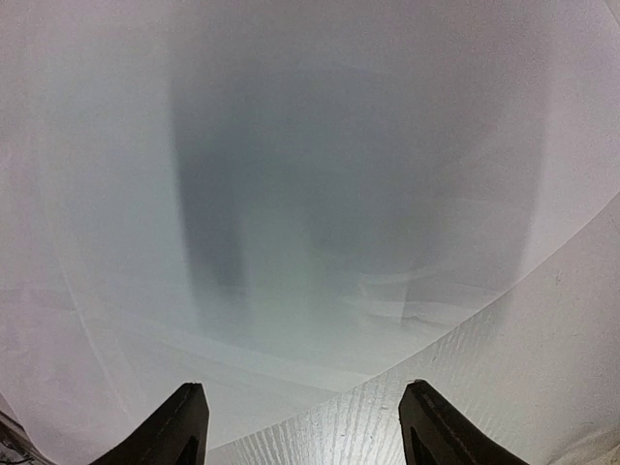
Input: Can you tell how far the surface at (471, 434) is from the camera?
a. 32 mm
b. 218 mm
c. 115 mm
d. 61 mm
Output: d. 61 mm
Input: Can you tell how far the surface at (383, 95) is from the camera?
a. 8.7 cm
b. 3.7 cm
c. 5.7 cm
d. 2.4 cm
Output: a. 8.7 cm
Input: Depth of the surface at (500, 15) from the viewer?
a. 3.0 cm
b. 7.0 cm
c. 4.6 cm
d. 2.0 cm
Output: b. 7.0 cm
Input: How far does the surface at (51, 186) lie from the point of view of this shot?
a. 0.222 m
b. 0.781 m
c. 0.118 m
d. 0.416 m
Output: c. 0.118 m
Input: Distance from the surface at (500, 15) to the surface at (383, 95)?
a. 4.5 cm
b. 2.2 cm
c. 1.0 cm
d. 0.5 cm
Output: a. 4.5 cm
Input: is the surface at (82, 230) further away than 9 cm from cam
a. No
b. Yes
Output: b. Yes
